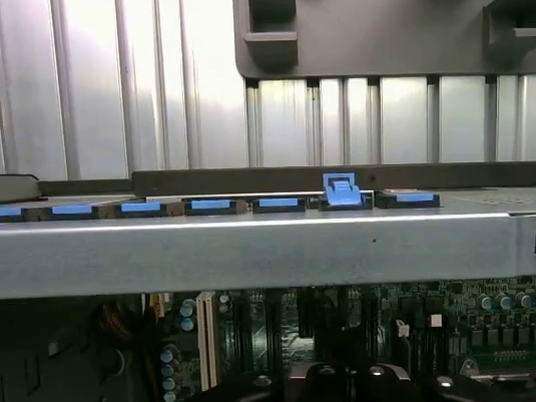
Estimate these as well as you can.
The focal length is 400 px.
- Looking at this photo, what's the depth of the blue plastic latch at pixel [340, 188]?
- 13.1cm
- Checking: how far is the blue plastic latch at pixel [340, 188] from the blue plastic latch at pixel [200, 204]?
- 4.5cm
